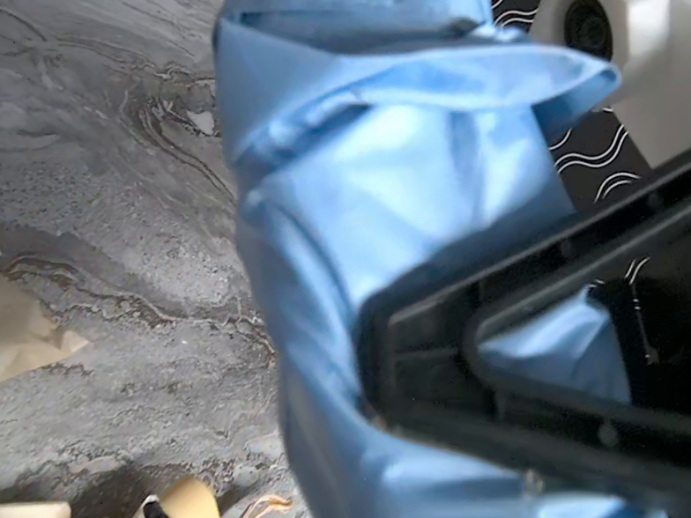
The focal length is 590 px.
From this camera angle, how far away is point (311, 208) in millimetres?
81

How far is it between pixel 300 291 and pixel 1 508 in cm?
23.5

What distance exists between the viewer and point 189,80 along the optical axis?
461 mm

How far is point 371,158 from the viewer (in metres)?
0.082

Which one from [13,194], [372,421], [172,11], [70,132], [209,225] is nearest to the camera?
[372,421]

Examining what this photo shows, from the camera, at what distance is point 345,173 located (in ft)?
0.269

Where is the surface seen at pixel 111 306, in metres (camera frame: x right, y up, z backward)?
(-0.123, -0.025, -0.349)

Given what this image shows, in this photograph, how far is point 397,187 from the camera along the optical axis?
82 mm

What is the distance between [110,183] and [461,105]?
0.332 meters

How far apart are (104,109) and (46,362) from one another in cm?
17.7

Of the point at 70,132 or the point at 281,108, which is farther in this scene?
the point at 70,132

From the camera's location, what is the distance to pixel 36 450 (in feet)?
0.971

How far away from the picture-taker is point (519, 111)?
8.7 centimetres

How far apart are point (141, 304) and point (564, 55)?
313 millimetres

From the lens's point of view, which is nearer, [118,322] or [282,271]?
[282,271]

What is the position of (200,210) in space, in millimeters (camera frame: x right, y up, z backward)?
(-92, 30, -419)

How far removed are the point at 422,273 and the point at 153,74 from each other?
15.72 inches

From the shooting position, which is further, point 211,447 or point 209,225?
point 209,225

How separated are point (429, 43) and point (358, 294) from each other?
0.114 ft

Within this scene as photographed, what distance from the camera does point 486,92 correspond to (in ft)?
0.275

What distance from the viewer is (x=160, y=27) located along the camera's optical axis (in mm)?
459

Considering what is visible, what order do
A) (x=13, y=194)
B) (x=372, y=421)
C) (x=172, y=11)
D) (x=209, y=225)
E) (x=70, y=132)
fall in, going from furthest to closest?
1. (x=172, y=11)
2. (x=209, y=225)
3. (x=70, y=132)
4. (x=13, y=194)
5. (x=372, y=421)

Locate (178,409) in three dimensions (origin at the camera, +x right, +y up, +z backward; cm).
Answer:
(-8.9, -7.9, -35.0)
